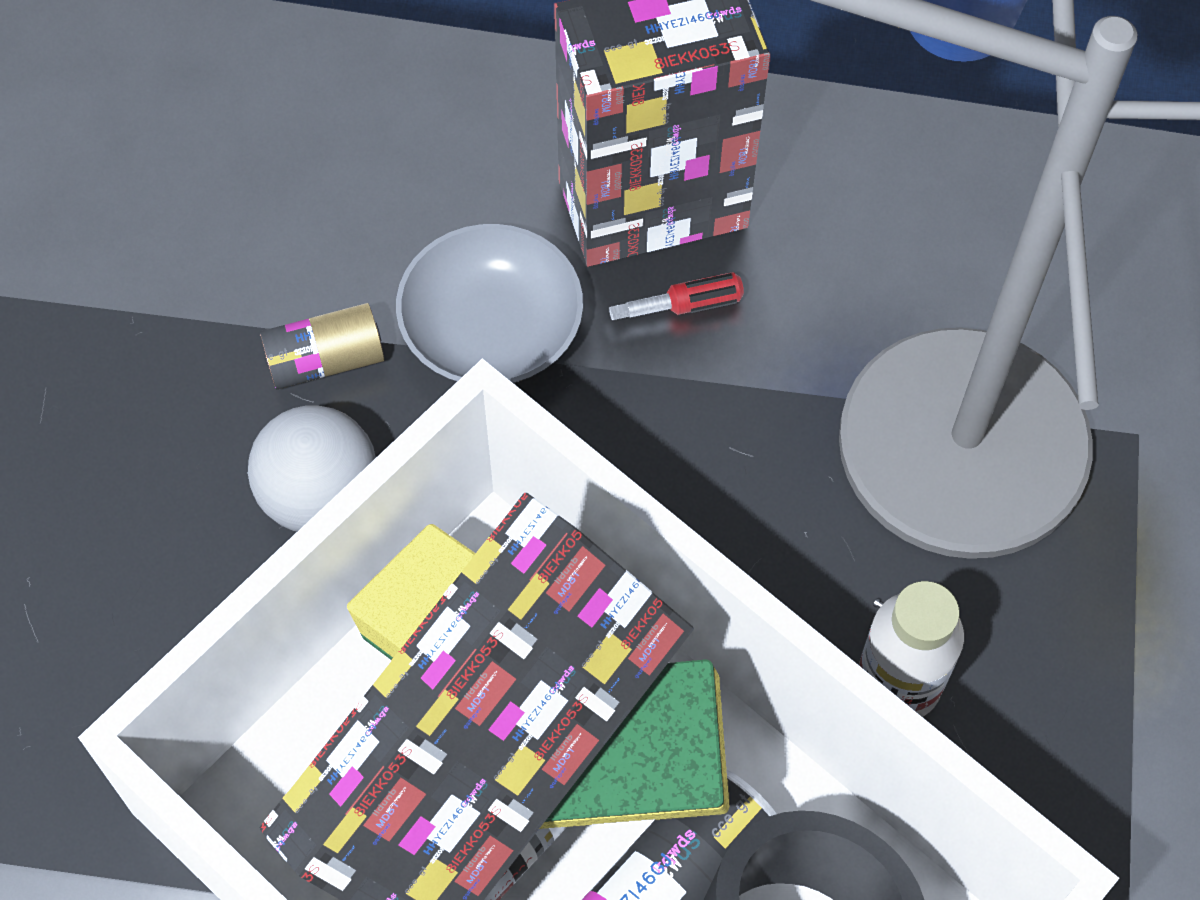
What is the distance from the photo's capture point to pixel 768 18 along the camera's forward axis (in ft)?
7.068

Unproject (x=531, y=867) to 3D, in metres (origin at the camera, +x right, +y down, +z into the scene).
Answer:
(-0.034, 0.205, 1.000)

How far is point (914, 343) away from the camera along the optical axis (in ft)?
3.671

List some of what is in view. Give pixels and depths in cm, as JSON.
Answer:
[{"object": "box", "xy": [479, 719], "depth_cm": 84.5}, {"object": "ball", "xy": [306, 462], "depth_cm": 102.9}]

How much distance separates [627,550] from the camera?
3.285 feet

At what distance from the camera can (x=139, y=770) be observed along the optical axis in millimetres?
900

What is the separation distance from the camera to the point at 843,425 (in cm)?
109.8

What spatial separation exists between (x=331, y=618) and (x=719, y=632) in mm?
196

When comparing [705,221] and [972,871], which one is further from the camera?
[705,221]

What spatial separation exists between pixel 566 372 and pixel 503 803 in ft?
1.057

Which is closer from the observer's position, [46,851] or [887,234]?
[46,851]

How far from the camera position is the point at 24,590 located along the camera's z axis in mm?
1067

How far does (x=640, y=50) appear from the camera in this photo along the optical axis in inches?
40.37

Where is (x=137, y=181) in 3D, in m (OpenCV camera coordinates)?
(-0.268, -0.156, 1.183)

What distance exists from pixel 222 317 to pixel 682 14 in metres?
0.312

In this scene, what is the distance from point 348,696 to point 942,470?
0.334 metres

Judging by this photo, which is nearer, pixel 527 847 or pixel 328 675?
pixel 527 847

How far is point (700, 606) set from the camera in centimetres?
98.3
